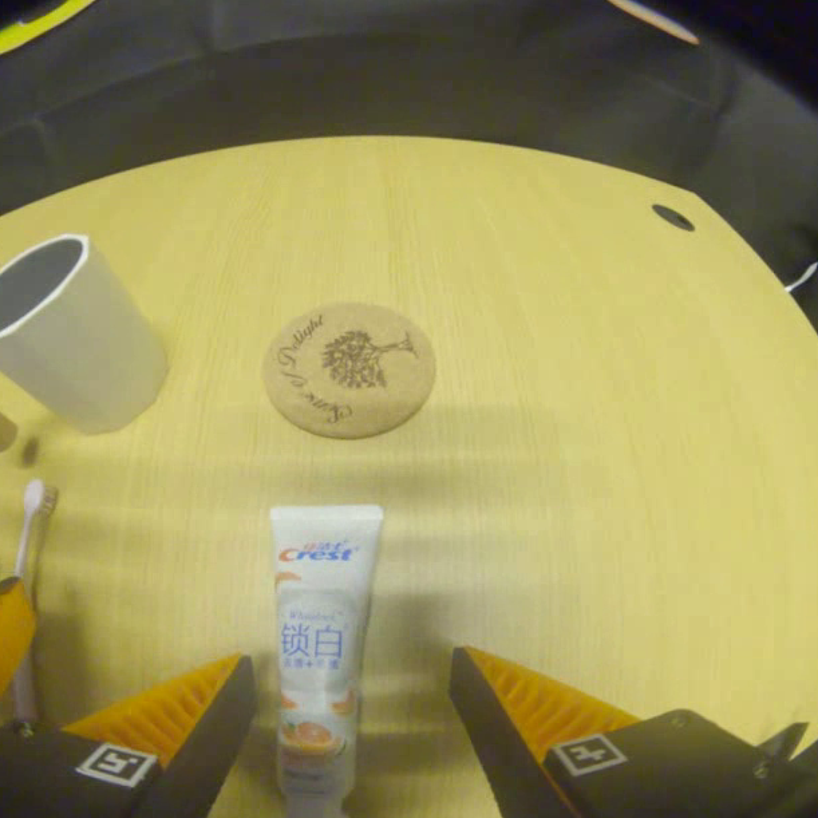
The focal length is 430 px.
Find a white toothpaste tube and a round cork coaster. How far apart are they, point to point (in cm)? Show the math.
White toothpaste tube: at (324, 533), depth ≈ 18.7 cm
Round cork coaster: at (348, 366), depth ≈ 22.7 cm
Offset in the image plane ≈ 9.6 cm
Depth offset = 22.7 - 18.7 = 4.0 cm
Distance = √(offset in the image plane² + depth offset²) = √(9.6² + 4.0²) = 10.4 cm
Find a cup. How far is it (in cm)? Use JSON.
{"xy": [56, 332], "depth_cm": 14.3}
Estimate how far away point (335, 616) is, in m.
0.164
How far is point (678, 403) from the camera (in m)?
0.211
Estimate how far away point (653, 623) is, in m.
0.165
